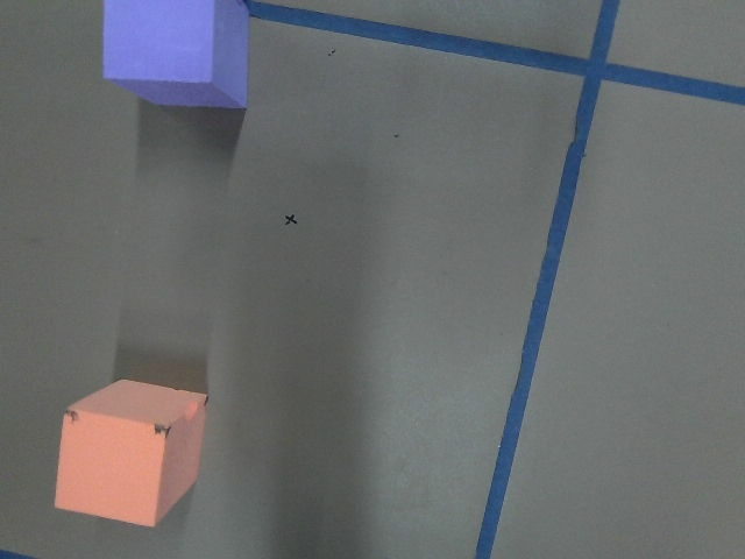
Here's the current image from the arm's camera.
Assuming the camera doesn't move, which way should the pale blue foam-looking cube at <171, 51> be pushed sideways so it sits in the horizontal centre of the image?
right
Quick one: the orange cube at <130, 447> narrower than 50 mm?
no
Compared to the orange cube at <130, 447>, which way vertically is the pale blue foam-looking cube at <171, 51> in the image, down or up?
up
which direction does the orange cube at <130, 447> have to move sideways to be centered in the pic?
right
